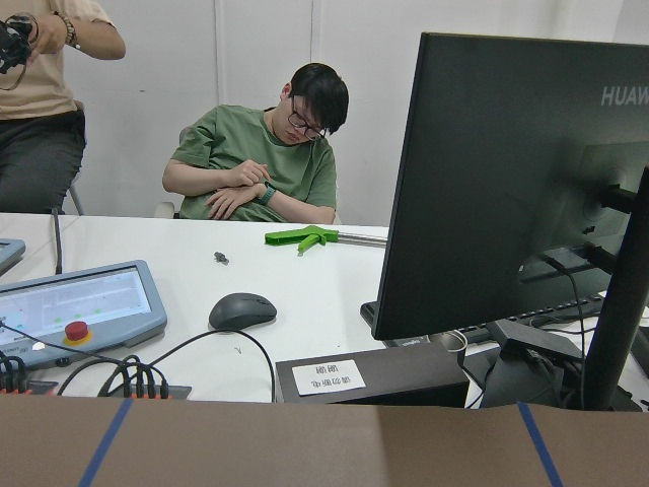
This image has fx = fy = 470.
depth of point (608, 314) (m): 0.5
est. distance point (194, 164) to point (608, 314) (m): 1.2
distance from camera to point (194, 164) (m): 1.5
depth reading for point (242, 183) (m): 1.4
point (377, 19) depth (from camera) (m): 2.1
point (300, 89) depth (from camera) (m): 1.4
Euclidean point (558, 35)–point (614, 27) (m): 0.3
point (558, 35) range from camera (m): 1.8
